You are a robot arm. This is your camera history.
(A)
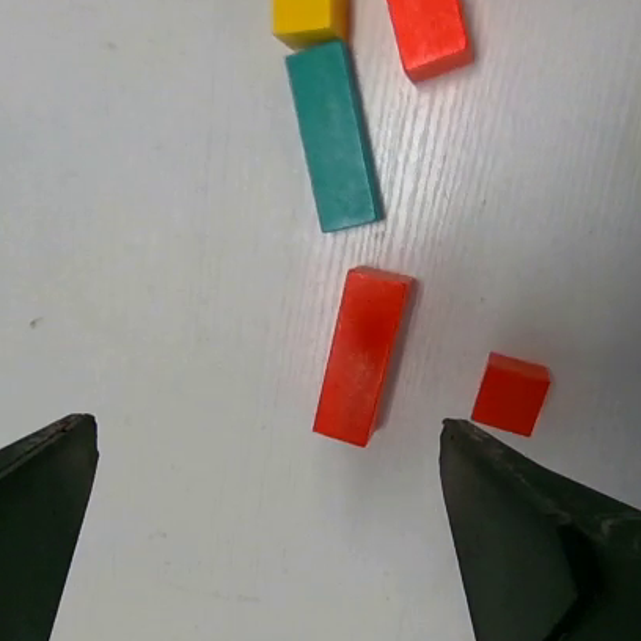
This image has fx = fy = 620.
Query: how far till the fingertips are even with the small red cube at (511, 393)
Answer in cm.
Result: 6.6 centimetres from the fingertips.
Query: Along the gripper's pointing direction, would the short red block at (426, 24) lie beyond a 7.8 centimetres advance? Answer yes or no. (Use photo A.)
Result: yes
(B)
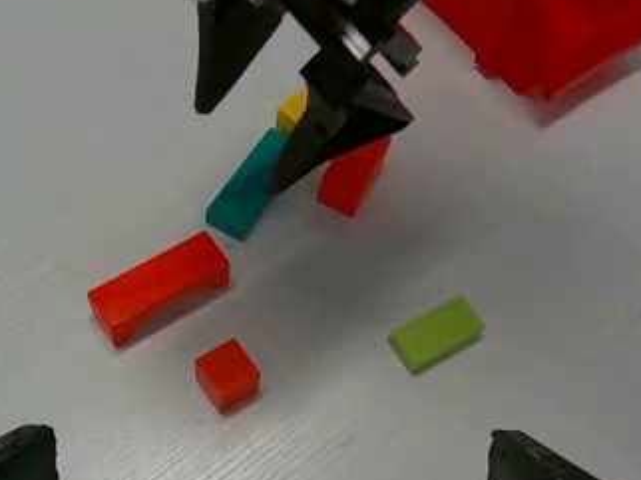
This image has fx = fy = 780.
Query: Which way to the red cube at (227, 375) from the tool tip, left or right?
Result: From what I can see, left.
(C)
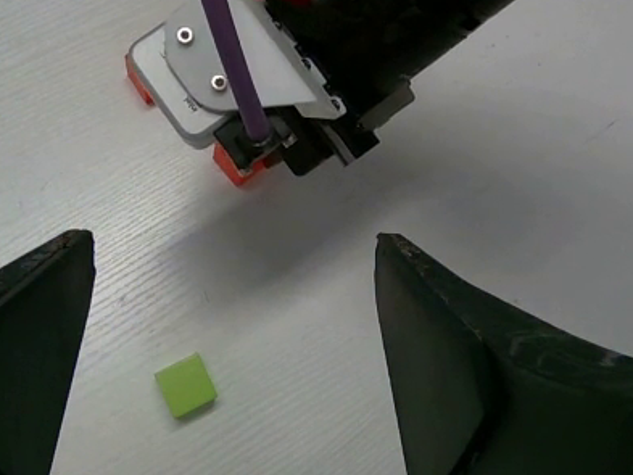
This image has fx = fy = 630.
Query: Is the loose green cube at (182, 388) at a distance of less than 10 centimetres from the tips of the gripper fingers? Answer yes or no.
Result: no
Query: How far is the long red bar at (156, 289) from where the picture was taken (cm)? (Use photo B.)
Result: The camera is 41.8 centimetres from the long red bar at (156, 289).
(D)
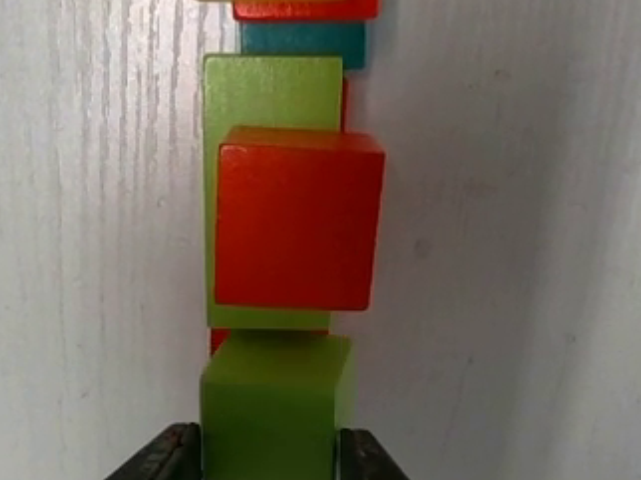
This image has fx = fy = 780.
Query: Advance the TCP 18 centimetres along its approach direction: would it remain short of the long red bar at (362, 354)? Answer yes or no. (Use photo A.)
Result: no
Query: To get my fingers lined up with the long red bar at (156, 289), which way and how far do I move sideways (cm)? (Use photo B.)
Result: Roughly 7.1 centimetres left.
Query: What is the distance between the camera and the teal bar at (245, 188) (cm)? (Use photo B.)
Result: It's about 46.5 centimetres away.
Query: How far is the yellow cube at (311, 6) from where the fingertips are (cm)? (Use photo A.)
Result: Distance is 18.2 centimetres.
